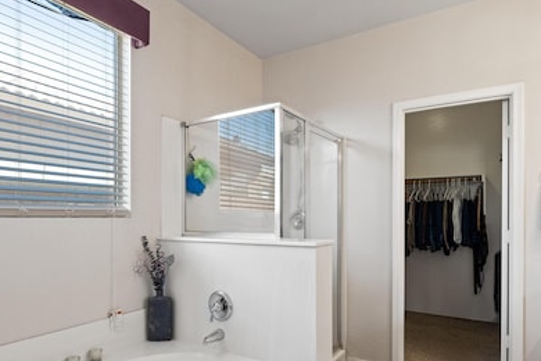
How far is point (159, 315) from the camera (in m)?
2.172
